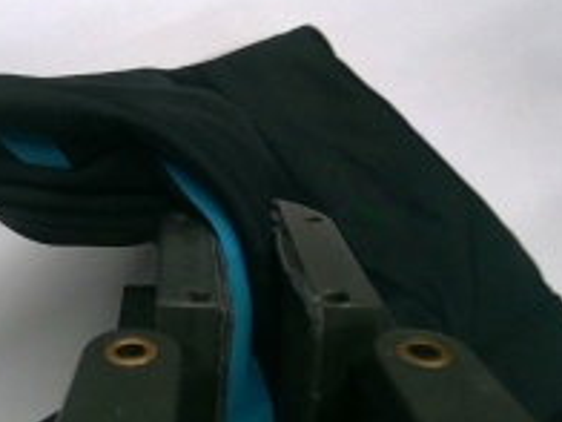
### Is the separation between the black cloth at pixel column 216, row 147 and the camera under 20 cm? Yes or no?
Yes

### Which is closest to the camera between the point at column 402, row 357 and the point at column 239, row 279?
The point at column 402, row 357 is nearer the lens.

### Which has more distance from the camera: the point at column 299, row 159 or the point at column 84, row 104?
The more distant is the point at column 299, row 159.

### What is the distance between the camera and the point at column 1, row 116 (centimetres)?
About 9.5 cm.

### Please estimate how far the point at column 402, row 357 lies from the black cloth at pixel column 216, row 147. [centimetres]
~4.4 cm

